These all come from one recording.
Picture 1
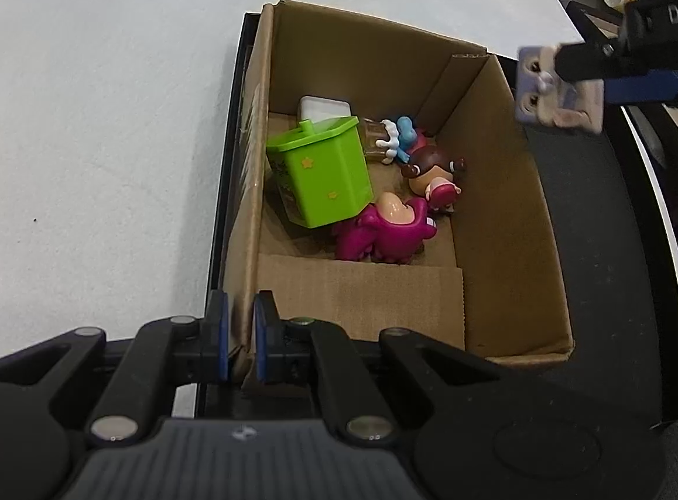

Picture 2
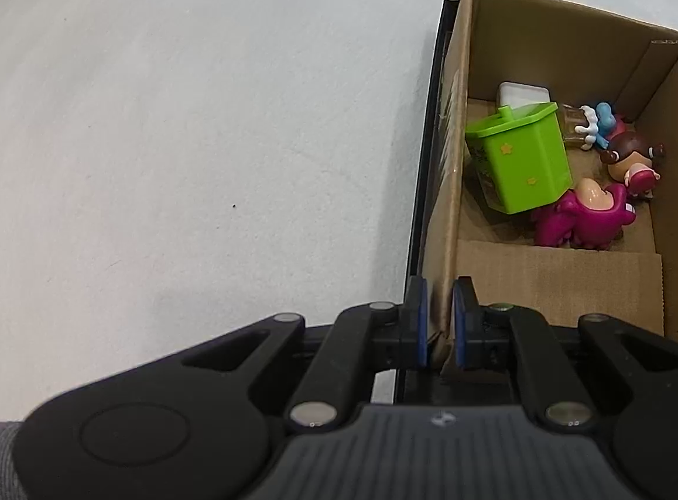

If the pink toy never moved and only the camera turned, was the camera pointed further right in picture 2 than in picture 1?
no
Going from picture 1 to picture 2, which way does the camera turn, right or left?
left
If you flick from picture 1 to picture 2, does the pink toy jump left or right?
right
